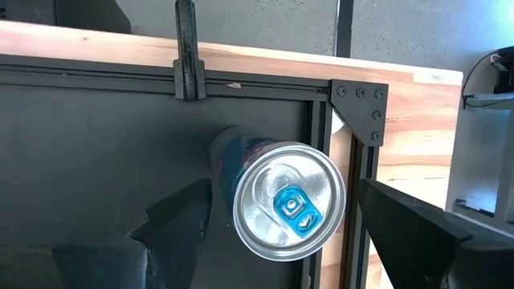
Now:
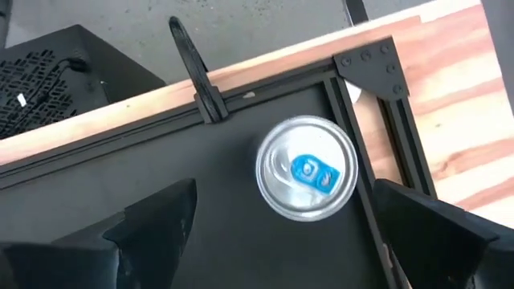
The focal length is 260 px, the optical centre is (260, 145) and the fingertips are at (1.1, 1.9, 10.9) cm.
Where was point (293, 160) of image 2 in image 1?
[279, 189]
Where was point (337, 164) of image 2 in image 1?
[321, 208]
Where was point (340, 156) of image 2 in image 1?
[326, 200]
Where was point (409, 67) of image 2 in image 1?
[389, 119]
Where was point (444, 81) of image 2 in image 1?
[411, 142]
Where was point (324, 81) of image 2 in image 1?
[314, 102]
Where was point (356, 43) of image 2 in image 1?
[356, 77]
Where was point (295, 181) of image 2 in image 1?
[273, 213]
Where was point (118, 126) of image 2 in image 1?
[64, 58]
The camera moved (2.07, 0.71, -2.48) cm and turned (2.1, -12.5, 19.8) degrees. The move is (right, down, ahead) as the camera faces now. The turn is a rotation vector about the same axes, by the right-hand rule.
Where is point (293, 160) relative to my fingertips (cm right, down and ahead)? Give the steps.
In image 1: (279, 189)
Lens distortion: small
Corrected for the turn = (279, 189) rotated by (-2.1, 12.5, -19.8) degrees = (354, 181)
Parallax in x = 354 - 293 = 61 px
Pixels from centre = 354 - 260 = 94 px
Depth = (focal length × move right - pixels from centre × move ahead) / parallax = (260 × 2.07 - 94 × (-2.48)) / 61 = (538.2 - (-233.12)) / 61 = 771.32 / 61 = 12.6 cm
Right of the camera = (x - centre x) × depth / focal length = (293 - 260) × 12.6 / 260 = 1.6 cm
Down from the camera = (y - centre y) × depth / focal length = (160 - 145) × 12.6 / 260 = 0.7 cm
From the fingertips = (right, down, depth) - fingertips = (1.6, 0.7, 12.6) - (1.1, 1.9, 10.9) = (0.5, -1.2, 1.7) cm
Would the fingertips close on that exact spot? no
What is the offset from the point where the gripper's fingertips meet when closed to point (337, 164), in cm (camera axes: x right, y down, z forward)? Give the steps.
In image 1: (321, 208)
Lens distortion: small
Corrected for the turn = (321, 208) rotated by (-2.1, 12.5, -19.8) degrees = (407, 187)
Parallax in x = 407 - 337 = 70 px
Pixels from centre = 407 - 260 = 147 px
Depth = (focal length × move right - pixels from centre × move ahead) / parallax = (260 × 2.07 - 147 × (-2.48)) / 70 = (538.2 - (-364.56)) / 70 = 902.76 / 70 = 12.9 cm
Right of the camera = (x - centre x) × depth / focal length = (337 - 260) × 12.9 / 260 = 3.8 cm
Down from the camera = (y - centre y) × depth / focal length = (164 - 145) × 12.9 / 260 = 0.9 cm
From the fingertips = (right, down, depth) - fingertips = (3.8, 0.9, 12.9) - (1.1, 1.9, 10.9) = (2.7, -1.0, 2.0) cm
Would the fingertips close on that exact spot? no
